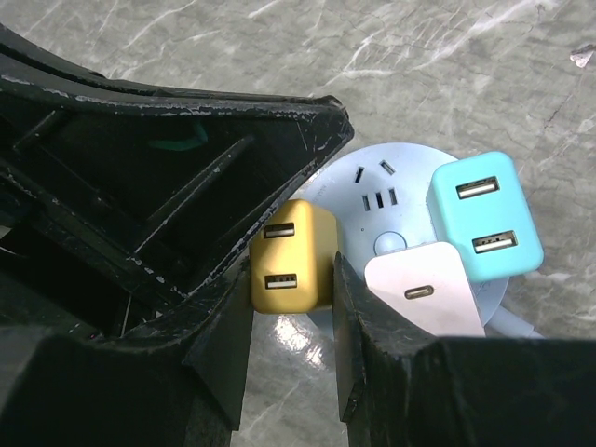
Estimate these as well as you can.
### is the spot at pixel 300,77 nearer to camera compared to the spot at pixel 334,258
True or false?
false

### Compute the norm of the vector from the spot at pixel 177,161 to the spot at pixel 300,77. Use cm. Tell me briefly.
13.0 centimeters

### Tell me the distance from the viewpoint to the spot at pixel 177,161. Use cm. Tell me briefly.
It's about 9.7 centimeters away.

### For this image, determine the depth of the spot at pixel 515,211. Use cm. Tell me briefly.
I'd say 12.3 centimeters.

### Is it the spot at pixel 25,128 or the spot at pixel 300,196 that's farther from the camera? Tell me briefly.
The spot at pixel 300,196 is farther.

